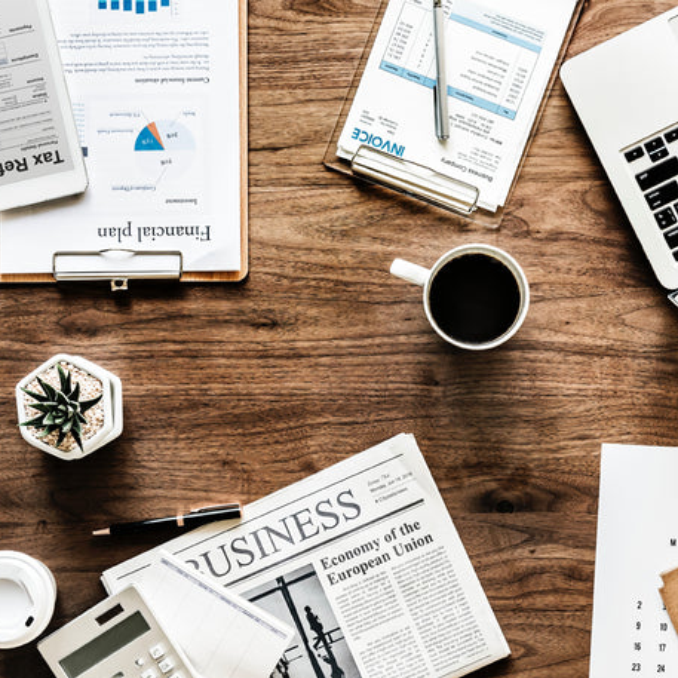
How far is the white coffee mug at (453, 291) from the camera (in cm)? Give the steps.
Edges: (390, 275), (526, 275)
Actual span parallel to the image plane ~ 13.0 cm
Span in the image = 526 - 390 = 136 px
Focal length ~ 970 px
Depth = focal length * actual span / span in the image = 970 * 13.0 / 136 = 92.7 cm
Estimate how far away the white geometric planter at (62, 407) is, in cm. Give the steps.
Edges: (15, 405), (123, 405)
Actual span parallel to the image plane ~ 10.3 cm
Span in the image = 123 - 15 = 108 px
Depth = focal length * actual span / span in the image = 970 * 10.3 / 108 = 92.5 cm
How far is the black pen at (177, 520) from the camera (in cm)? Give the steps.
Edges: (93, 536), (243, 509)
Actual span parallel to the image plane ~ 15.3 cm
Span in the image = sqrt((243 - 93)**2 + (536 - 509)**2) = 152 px
Depth = focal length * actual span / span in the image = 970 * 15.3 / 152 = 97.6 cm
